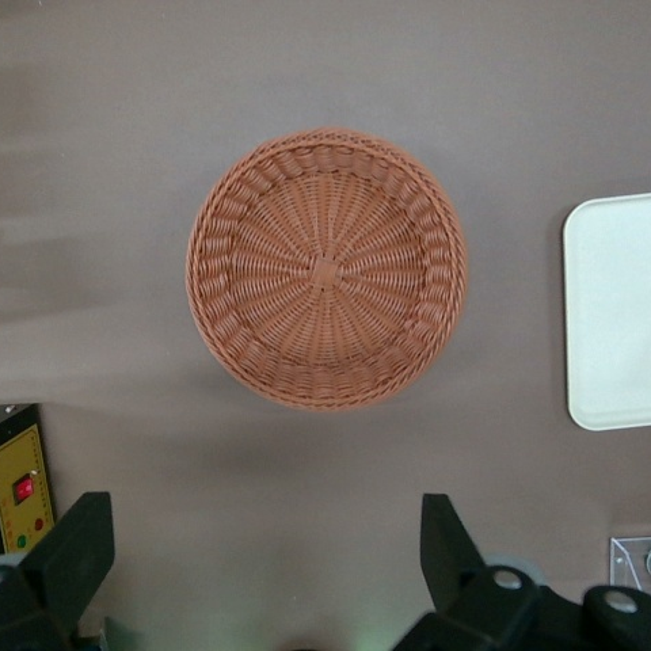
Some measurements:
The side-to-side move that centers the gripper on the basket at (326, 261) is 32 mm to the right.
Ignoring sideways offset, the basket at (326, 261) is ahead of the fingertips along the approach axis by 439 mm.
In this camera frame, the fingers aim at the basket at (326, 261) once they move up.
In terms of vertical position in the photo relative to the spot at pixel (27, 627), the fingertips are further up.
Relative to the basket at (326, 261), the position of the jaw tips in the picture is lower.
